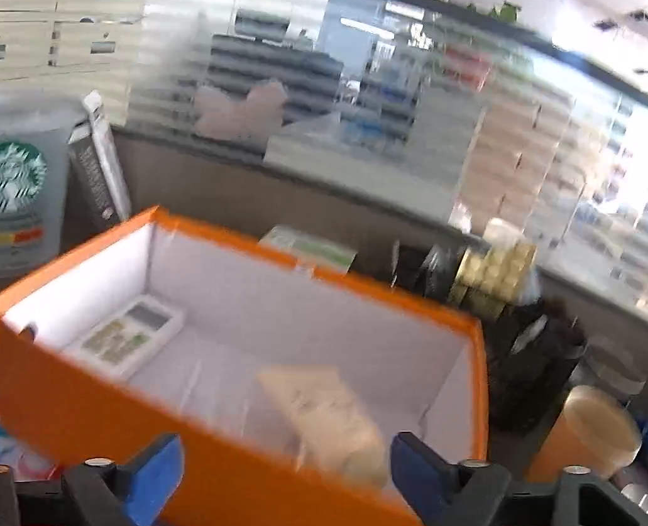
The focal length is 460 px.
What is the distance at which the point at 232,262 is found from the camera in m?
0.378

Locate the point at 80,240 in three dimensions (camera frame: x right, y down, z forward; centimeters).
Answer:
(-28.8, -3.4, 50.8)

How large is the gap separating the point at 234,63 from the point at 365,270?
259 mm

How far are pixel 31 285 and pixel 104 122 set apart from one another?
0.275m

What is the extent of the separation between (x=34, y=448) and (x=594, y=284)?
526 millimetres

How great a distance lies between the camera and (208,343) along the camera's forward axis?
1.314ft

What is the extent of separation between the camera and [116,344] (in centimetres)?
33.9

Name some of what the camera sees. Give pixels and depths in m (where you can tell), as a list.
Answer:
- tube [326,413]: 0.264 m
- remote [124,336]: 0.350 m
- orange paper cup [590,432]
- black mesh basket [533,364]

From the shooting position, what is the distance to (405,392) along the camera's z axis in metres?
0.381

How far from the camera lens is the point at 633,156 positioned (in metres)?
0.389

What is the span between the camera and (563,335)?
400 mm

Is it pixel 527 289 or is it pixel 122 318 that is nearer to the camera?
pixel 122 318

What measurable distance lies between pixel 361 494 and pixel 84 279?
247mm

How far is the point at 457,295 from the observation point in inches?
17.21

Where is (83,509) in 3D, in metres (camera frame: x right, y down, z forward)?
(-0.040, 0.040, 0.062)

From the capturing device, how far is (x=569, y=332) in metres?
0.402

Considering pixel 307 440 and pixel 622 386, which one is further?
pixel 622 386

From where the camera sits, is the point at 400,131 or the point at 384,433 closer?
the point at 384,433
